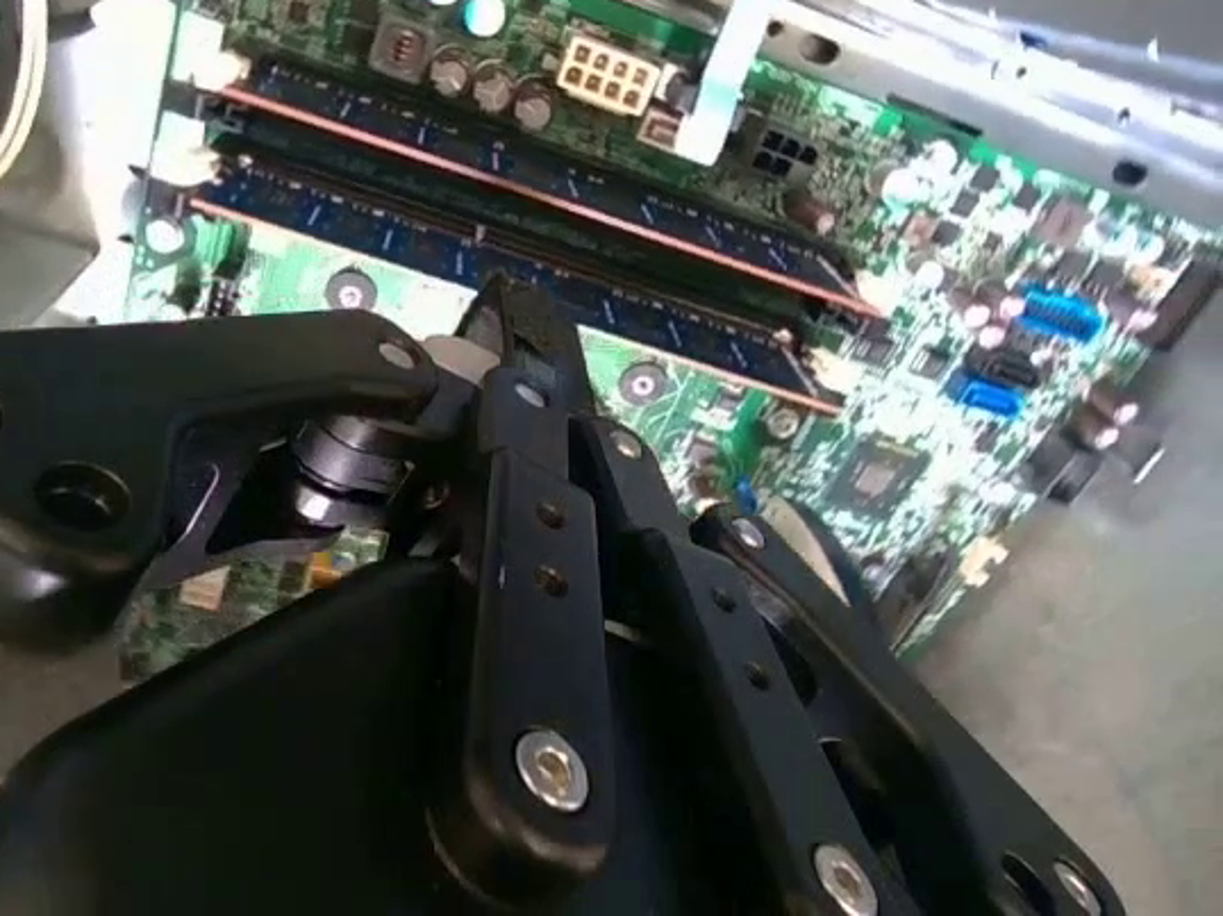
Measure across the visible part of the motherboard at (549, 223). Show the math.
Physical size ≈ 24.8 cm
Opposite edges: (170, 63), (1141, 474)
Size in pixels = √((1141 − 170)² + (474 − 63)²) = 1054 px
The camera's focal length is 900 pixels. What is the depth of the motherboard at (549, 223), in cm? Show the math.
Depth = focal length × physical size ÷ size in pixels = 900 × 24.8 ÷ 1054 = 21.2 cm
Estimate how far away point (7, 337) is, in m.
0.078
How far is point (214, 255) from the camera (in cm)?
20.5
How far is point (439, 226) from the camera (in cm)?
19.1
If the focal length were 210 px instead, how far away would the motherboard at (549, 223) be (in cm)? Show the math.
Depth = focal length × physical size ÷ size in pixels = 210 × 24.8 ÷ 1054 = 4.9 cm
